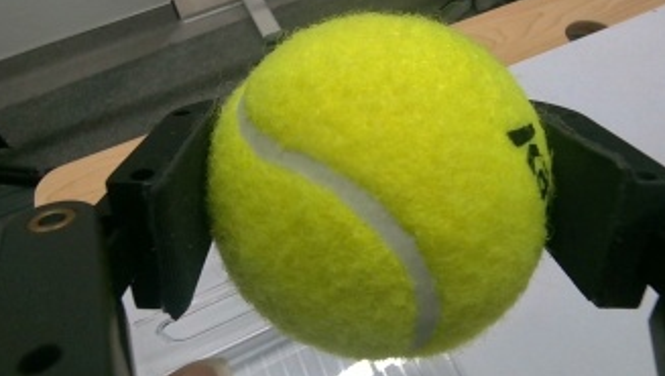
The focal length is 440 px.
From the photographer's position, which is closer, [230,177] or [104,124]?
[230,177]

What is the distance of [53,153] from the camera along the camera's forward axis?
4.123 ft

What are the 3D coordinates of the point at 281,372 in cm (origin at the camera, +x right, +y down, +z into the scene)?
(-2.9, 10.6, 25.9)

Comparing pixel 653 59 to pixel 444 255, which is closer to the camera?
pixel 444 255

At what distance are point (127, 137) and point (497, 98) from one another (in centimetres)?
135.2

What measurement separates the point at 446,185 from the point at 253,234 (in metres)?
0.036

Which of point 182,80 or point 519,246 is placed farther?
point 182,80

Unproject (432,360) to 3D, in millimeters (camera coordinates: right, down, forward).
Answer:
(57, 99, 255)

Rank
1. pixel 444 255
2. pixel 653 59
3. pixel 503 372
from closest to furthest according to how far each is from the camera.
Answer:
pixel 444 255 → pixel 503 372 → pixel 653 59

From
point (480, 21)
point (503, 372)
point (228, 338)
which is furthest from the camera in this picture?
point (480, 21)

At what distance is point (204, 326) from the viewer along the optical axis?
27.8 cm

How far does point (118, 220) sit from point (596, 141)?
90 millimetres

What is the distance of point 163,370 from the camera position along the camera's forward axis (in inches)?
10.40

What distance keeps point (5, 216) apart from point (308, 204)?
4.439ft

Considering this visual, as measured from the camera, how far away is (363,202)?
0.240 feet

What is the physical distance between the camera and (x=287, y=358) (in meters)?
0.263

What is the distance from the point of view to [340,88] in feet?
0.245

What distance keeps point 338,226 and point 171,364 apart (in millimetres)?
235

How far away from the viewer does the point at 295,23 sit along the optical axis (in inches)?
60.46

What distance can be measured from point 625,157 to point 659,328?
0.030 meters

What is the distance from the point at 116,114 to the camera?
4.362 feet

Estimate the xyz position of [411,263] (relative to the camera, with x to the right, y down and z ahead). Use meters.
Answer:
(0.014, 0.013, 0.075)

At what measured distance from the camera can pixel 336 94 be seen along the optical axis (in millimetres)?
74
